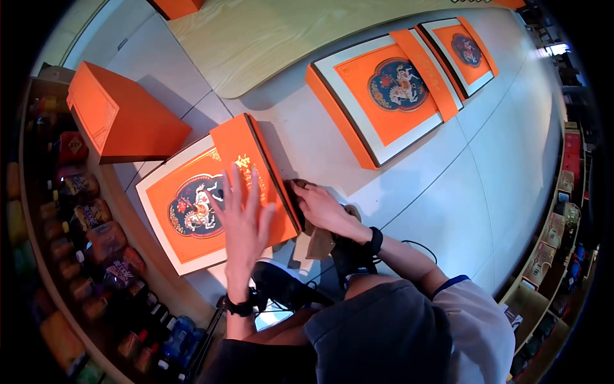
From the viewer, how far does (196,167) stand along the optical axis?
0.372 m

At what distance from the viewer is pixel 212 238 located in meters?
0.399

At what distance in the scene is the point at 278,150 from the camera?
48.2cm

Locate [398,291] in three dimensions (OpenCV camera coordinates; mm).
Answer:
(94, 98, 163)

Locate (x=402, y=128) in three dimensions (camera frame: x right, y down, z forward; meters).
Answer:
(0.215, -0.143, 0.380)

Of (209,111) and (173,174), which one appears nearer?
(173,174)

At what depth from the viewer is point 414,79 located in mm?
360

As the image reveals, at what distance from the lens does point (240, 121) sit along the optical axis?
356mm

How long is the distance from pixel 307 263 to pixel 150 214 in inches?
17.76

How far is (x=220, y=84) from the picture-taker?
0.340m

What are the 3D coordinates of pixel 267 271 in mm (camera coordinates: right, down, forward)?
(-99, 206, 486)

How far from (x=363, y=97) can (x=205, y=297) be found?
75.6cm

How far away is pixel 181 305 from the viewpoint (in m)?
0.461

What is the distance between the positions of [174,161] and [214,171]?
4.28 inches

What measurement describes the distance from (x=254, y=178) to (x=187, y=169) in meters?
0.177

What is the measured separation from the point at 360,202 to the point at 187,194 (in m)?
0.433

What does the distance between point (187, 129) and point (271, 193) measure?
31.5 centimetres

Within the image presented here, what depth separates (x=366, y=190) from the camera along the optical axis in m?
0.513

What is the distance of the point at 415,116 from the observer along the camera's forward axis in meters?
0.376
